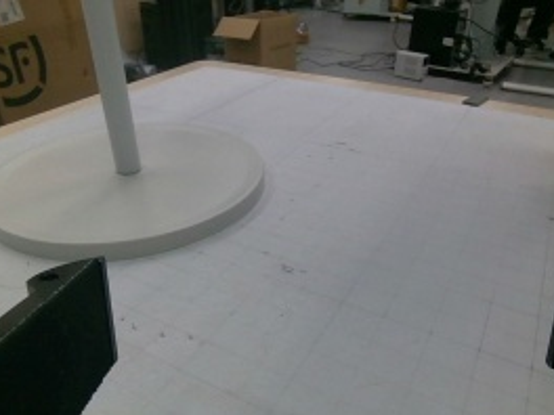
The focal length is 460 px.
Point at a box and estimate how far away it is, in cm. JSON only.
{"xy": [257, 34], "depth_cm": 278.0}
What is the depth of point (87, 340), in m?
0.09
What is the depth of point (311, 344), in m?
0.23
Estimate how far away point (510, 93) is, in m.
2.89
